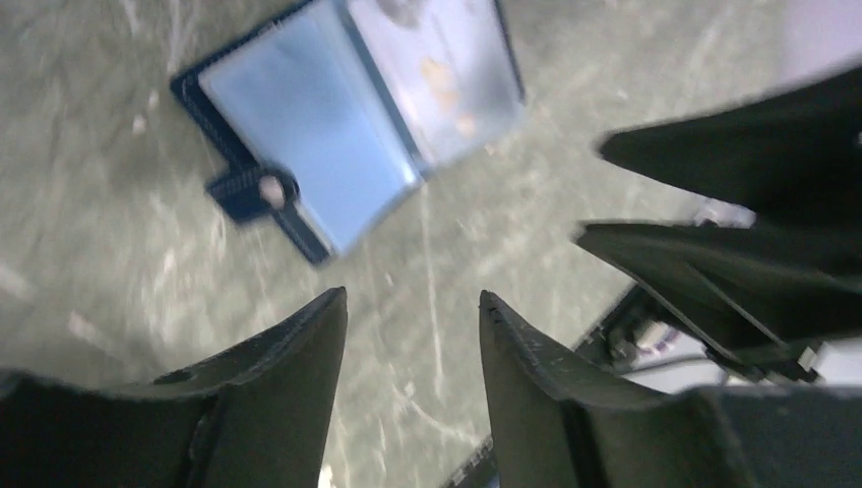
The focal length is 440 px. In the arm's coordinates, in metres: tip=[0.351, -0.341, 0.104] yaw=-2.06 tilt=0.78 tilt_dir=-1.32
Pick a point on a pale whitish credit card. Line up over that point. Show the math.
Pale whitish credit card: pixel (435, 41)
Going straight down, the gripper lands at: (316, 229)
Error right in the image ≈ 0.060 m
Error up in the image ≈ 0.084 m
Image right, in the arm's axes = (cos(yaw), sin(yaw)) = (cos(-2.06), sin(-2.06)) = (-0.470, -0.883)
Image up, in the arm's axes = (-sin(yaw), cos(yaw)) = (0.883, -0.470)
Move = error right · image right + error up · image up = 0.060 · (-0.470, -0.883) + 0.084 · (0.883, -0.470) = (0.046, -0.092) m
Goal = tip + move = (0.351, -0.341) + (0.046, -0.092) = (0.397, -0.433) m
Length of the move = √(0.046² + (-0.092)²) = 0.103 m
Lined up to begin with (within 0.02 m)? 0.103 ≥ 0.02, so no
